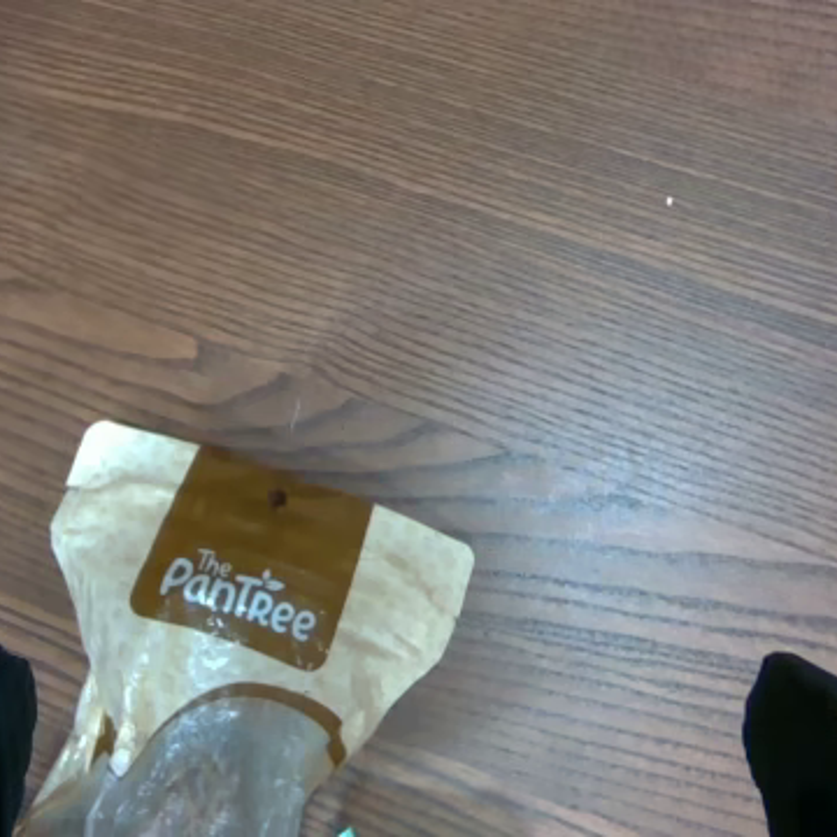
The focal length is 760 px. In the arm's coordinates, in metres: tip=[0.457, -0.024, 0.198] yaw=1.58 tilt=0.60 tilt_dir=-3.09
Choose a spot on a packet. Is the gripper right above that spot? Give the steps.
Packet: at (268, 594)
Going straight down, the gripper lands at: (391, 586)
Offset right in the image ≈ -0.040 m
Offset up in the image ≈ -0.003 m
Image right, in the arm's axes = (cos(yaw), sin(yaw)) = (cos(1.58), sin(1.58)) = (-0.009, 1.000)
Image up, in the arm's axes = (-sin(yaw), cos(yaw)) = (-1.000, -0.009)
Move = offset right × image right + offset up × image up = -0.040 × (-0.009, 1.000) + (-0.003) × (-1.000, -0.009) = (0.003, -0.040) m
New position = tip + move = (0.457, -0.024) + (0.003, -0.040) = (0.460, -0.064) m
Length of the move = √(0.003² + (-0.040)²) = 0.040 m
Lined up (within 0.02 m)? 0.040 ≥ 0.02, so no
